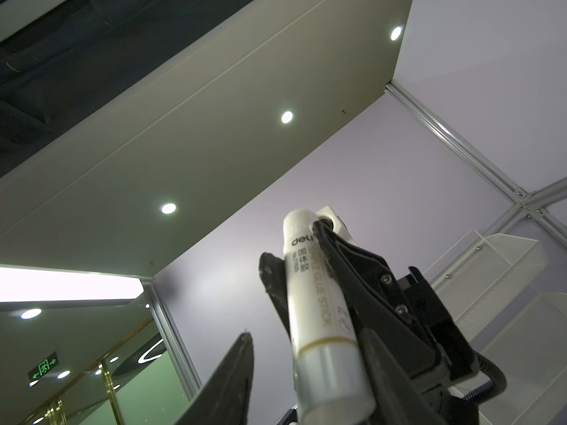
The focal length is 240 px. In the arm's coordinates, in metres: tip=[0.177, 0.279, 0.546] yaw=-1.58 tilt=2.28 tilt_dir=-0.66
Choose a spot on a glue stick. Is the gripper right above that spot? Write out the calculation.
Glue stick: at (317, 313)
Going straight down, the gripper lands at: (305, 343)
Offset right in the image ≈ 0.009 m
Offset up in the image ≈ -0.013 m (as if seen from straight overhead; perspective puts the point's pixel above the landing spot)
Image right, in the arm's axes = (cos(yaw), sin(yaw)) = (cos(-1.58), sin(-1.58)) = (-0.009, -1.000)
Image up, in the arm's axes = (-sin(yaw), cos(yaw)) = (1.000, -0.009)
Move = offset right · image right + offset up · image up = 0.009 · (-0.009, -1.000) + (-0.013) · (1.000, -0.009) = (-0.013, -0.009) m
Target = tip + move = (0.177, 0.279) + (-0.013, -0.009) = (0.164, 0.270) m
Distance to move = √((-0.013)² + (-0.009)²) = 0.016 m
Lined up (within 0.02 m)? 0.016 < 0.02, so yes
